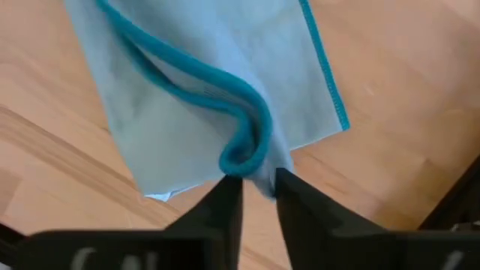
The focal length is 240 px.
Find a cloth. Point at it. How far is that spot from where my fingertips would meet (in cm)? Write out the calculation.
Where the fingertips would meet: pixel (262, 176), depth ≈ 10.9 cm
Cloth: pixel (211, 68), depth ≈ 15.0 cm
Ahead = object depth - fingertip depth = 15.0 - 10.9 = 4.1 cm
Right of the fingertips ≈ -2.7 cm
Down from the fingertips ≈ -6.0 cm
Straight-line distance = √(ahead² + right² + down²) = √(4.1² + (-2.7)² + (-6.0)²) = 7.8 cm
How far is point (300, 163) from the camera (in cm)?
19.3
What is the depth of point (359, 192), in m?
0.20
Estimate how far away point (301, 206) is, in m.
0.07
